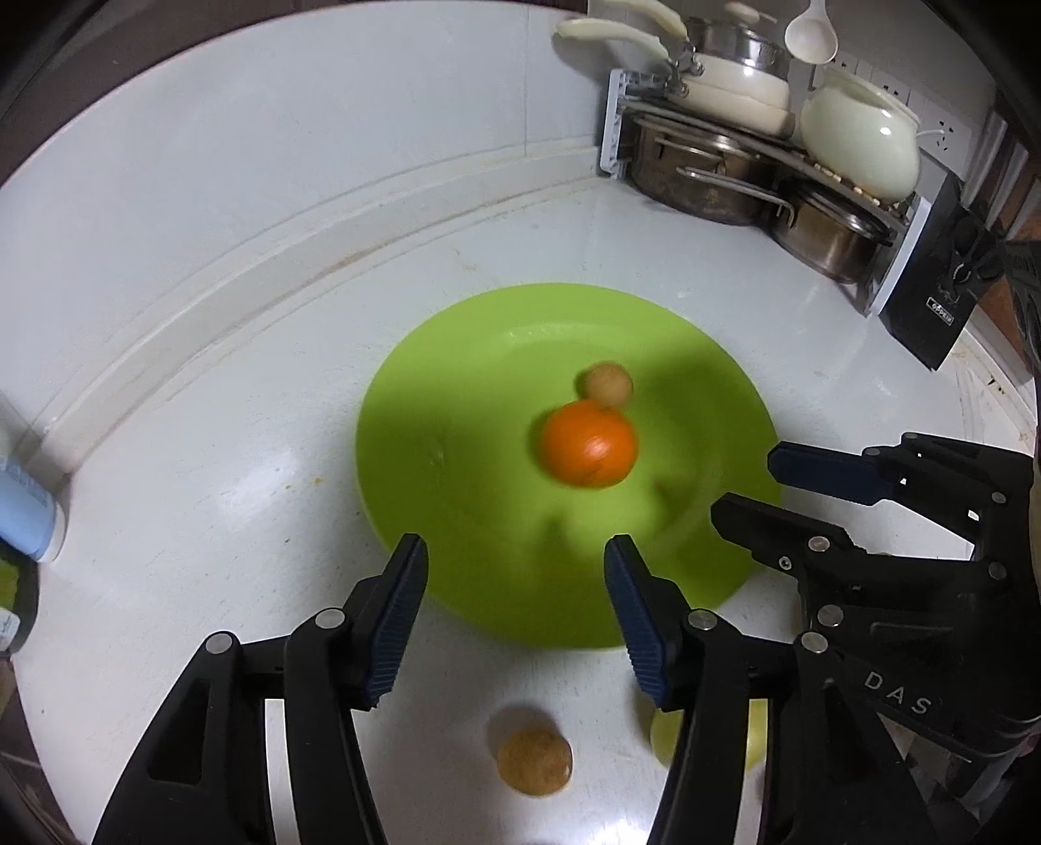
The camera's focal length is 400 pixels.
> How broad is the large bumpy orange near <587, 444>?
4.2 centimeters
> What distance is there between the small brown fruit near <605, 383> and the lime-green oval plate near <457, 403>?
7.9 centimeters
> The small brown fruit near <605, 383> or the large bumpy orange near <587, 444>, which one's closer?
the large bumpy orange
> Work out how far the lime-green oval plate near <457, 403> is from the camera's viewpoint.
21.1 centimeters
